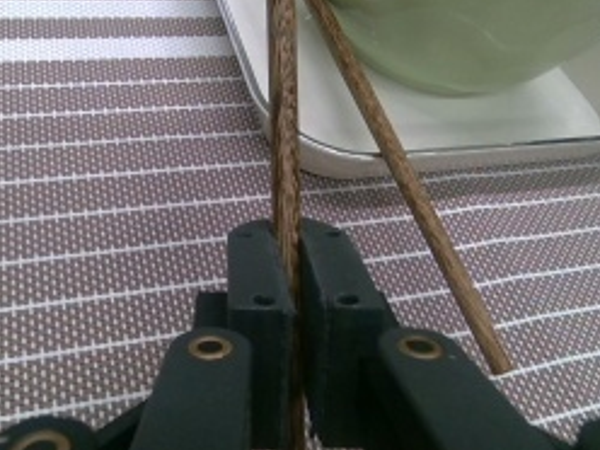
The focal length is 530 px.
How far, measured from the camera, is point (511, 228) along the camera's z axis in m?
0.175

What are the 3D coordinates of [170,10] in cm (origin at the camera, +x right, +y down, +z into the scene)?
(-4.9, -8.0, 19.2)

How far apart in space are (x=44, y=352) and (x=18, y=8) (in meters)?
0.128

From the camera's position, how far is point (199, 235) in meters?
0.141

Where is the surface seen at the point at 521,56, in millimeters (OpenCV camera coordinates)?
(66, -51, 170)

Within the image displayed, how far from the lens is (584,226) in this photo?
0.185 m

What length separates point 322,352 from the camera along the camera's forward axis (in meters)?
0.078

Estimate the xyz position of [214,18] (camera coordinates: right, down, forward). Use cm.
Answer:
(-3.3, -7.8, 19.7)

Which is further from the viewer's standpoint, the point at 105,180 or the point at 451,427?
the point at 105,180

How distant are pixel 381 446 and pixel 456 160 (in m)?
0.115

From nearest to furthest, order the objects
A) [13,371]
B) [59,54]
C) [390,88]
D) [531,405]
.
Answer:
[13,371], [531,405], [59,54], [390,88]

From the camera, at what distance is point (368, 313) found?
0.077 m

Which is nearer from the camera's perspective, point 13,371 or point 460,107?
point 13,371

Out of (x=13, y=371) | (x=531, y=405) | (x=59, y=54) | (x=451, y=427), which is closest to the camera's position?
(x=451, y=427)

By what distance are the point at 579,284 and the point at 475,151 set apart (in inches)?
2.00

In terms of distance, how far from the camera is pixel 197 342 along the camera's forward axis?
0.071m

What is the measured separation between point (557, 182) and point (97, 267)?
0.156m

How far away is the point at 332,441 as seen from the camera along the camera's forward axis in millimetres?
79

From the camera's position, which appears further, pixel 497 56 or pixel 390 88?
pixel 390 88

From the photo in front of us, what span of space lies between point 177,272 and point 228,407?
0.257 ft

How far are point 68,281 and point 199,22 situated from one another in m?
0.115

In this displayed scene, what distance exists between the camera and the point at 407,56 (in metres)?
0.177

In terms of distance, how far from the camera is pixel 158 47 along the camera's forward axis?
179 mm
